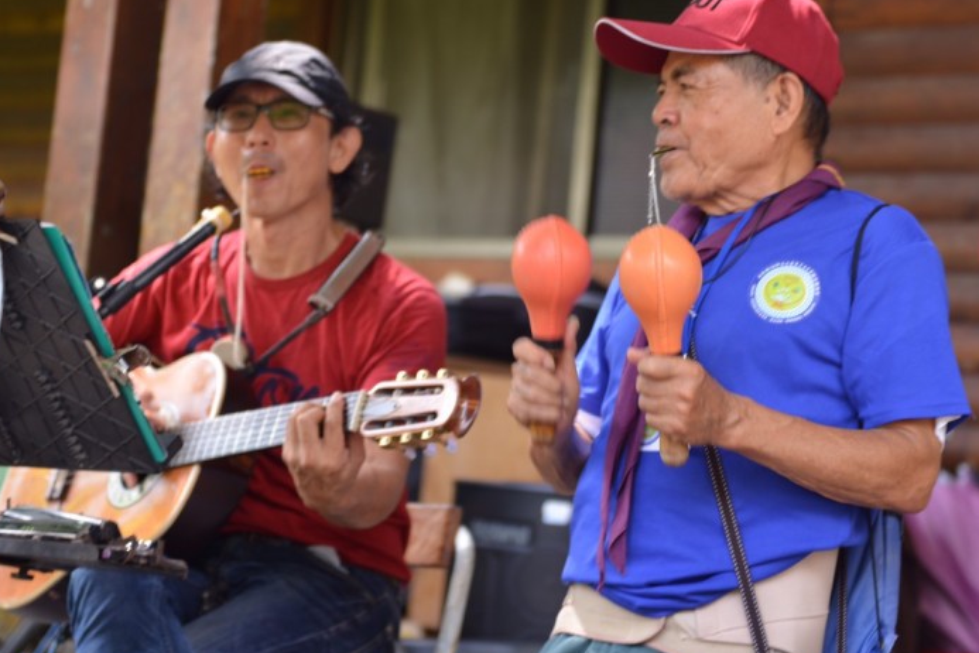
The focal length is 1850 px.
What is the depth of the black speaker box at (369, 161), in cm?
519.5
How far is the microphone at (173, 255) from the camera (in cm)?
349.2
